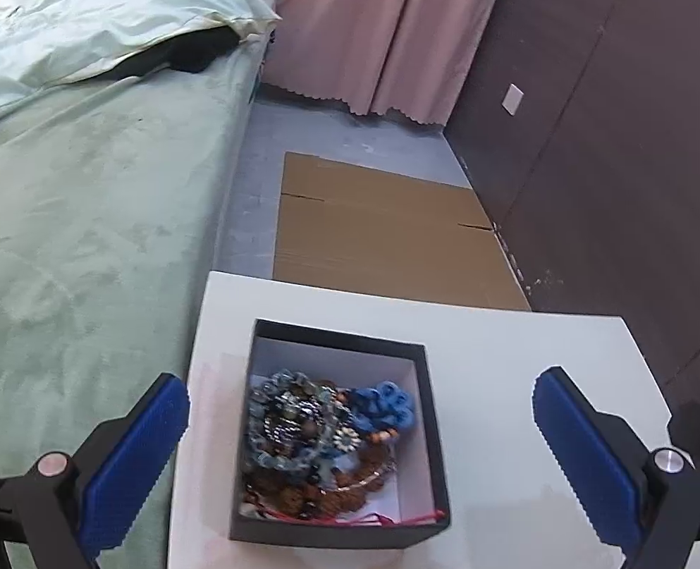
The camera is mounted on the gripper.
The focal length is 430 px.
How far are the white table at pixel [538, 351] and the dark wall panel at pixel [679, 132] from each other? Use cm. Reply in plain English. A straight line from the white table at pixel [538, 351] to the dark wall panel at pixel [679, 132] would be 68.7 centimetres long.
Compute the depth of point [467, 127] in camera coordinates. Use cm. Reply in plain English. The range from the camera to point [467, 127] is 159.9 centimetres.
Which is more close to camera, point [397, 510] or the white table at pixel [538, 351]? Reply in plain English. In the depth comparison of point [397, 510] and the white table at pixel [538, 351], the closer one is point [397, 510].
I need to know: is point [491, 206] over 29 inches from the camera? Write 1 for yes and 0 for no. 1
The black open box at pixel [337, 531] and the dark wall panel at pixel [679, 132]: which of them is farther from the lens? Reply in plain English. Of the black open box at pixel [337, 531] and the dark wall panel at pixel [679, 132], the one with the larger depth is the dark wall panel.
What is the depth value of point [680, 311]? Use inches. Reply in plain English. Measured from the camera, point [680, 311] is 25.9 inches away.
